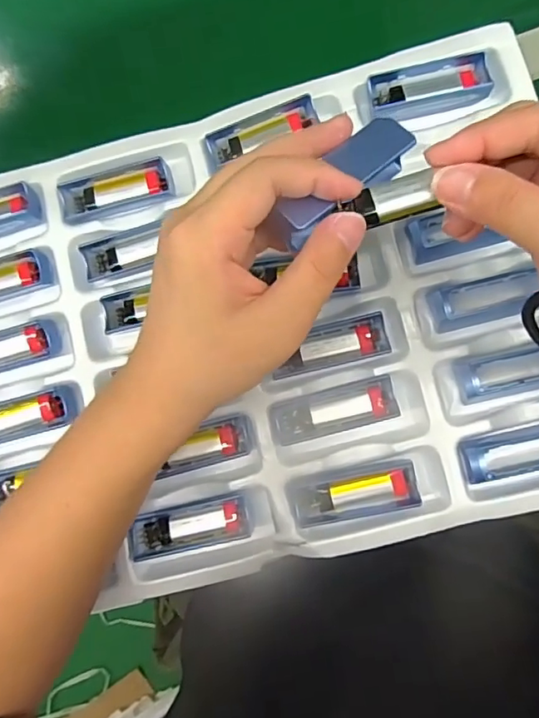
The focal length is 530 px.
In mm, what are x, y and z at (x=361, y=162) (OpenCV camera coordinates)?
(47, -101, 266)

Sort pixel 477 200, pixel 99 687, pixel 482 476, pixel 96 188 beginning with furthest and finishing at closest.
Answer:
pixel 99 687 > pixel 96 188 > pixel 482 476 > pixel 477 200

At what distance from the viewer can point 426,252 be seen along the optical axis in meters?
0.34

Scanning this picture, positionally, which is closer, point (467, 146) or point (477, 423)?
point (467, 146)

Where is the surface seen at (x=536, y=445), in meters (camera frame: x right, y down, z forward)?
(0.171, 0.055, 0.346)

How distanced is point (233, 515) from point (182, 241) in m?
0.20

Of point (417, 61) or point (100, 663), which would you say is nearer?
point (417, 61)

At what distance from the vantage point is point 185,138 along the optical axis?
1.225 feet

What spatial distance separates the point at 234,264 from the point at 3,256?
0.805ft

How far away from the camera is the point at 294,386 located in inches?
13.99

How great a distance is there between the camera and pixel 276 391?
1.168 feet

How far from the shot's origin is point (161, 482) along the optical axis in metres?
0.37

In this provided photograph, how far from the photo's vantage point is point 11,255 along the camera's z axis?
387 mm

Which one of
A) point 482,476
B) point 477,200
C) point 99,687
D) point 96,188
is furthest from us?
point 99,687

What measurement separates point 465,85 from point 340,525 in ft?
0.99

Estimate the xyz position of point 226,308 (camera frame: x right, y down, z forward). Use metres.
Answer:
(-0.018, -0.022, 0.227)

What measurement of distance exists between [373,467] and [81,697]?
3.968 feet

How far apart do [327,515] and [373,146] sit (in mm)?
226

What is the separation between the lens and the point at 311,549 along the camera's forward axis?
1.166 feet

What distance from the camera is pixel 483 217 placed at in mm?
219

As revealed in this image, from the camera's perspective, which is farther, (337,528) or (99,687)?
(99,687)

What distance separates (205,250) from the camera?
0.726 feet
